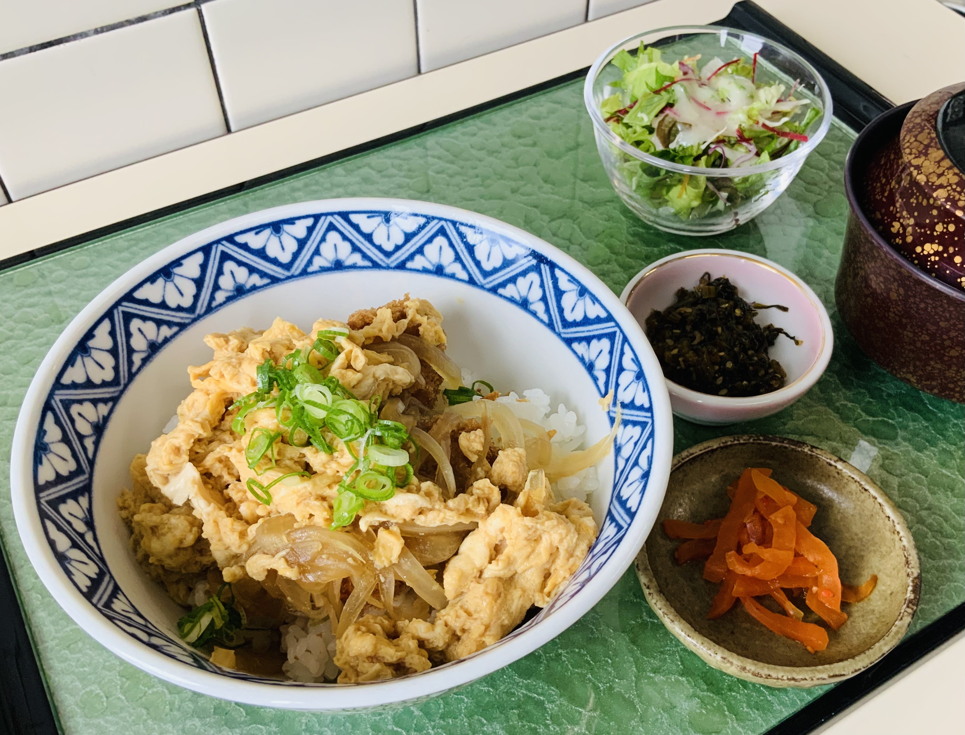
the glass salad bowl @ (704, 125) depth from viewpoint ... 486 millimeters.
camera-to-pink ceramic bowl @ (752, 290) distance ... 447 millimeters.
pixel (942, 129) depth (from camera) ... 390 millimeters.
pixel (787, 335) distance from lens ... 438 millimeters.
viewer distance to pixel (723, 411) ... 399 millimeters.
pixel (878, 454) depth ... 414 millimeters.
